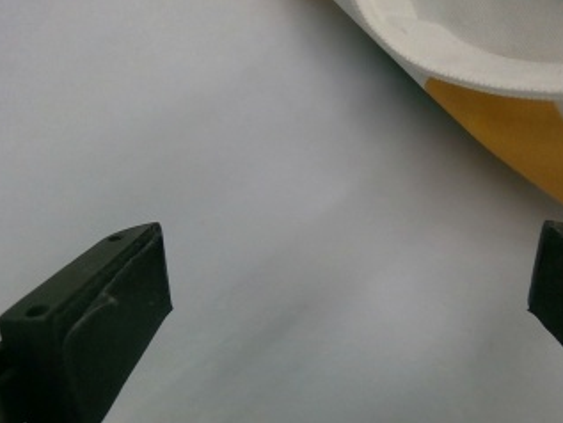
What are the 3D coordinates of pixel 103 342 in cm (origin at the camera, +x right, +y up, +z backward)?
(-3.1, -2.3, -7.0)

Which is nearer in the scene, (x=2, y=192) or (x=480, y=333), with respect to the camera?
(x=480, y=333)

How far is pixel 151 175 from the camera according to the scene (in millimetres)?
189

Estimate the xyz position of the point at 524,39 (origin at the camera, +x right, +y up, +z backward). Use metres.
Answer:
(0.090, 0.063, -0.135)

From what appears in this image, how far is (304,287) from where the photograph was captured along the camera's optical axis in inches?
6.51

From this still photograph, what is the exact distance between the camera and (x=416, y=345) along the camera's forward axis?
0.154m

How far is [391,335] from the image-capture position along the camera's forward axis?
0.156 m

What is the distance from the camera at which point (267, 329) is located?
0.524 feet

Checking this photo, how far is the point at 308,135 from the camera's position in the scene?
0.193 meters

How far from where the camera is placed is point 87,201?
18.5 cm

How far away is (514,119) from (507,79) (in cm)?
2.4

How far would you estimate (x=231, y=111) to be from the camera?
0.658 ft

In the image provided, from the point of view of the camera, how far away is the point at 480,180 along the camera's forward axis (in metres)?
0.181

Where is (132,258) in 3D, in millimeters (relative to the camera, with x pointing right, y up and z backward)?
(-30, -10, -80)

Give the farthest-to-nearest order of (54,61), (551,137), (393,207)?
1. (54,61)
2. (393,207)
3. (551,137)

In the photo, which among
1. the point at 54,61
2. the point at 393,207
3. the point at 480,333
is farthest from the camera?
the point at 54,61

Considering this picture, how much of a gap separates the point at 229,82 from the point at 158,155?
0.179ft

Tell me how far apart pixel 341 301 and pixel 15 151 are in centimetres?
17.2

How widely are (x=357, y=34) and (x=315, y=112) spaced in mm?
61

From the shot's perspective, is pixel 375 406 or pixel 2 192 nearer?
pixel 375 406

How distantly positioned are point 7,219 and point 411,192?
7.31 inches

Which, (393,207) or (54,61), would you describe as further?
(54,61)
